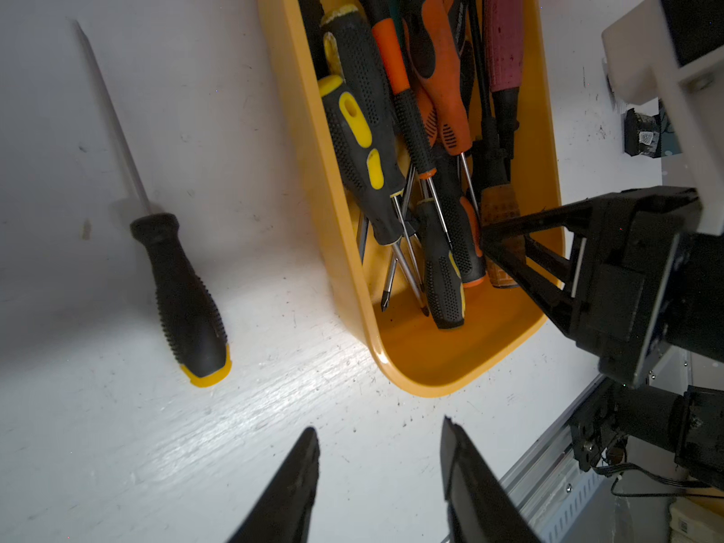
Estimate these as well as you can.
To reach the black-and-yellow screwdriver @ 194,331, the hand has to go left.
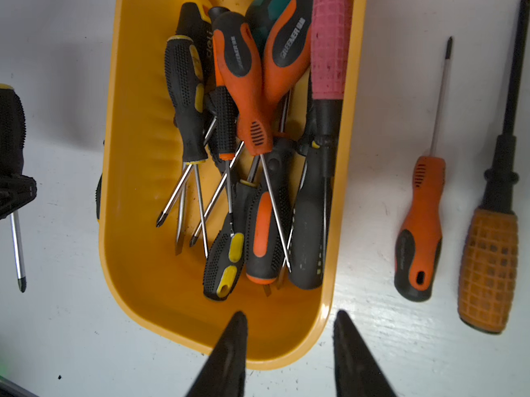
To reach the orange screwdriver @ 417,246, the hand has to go right.
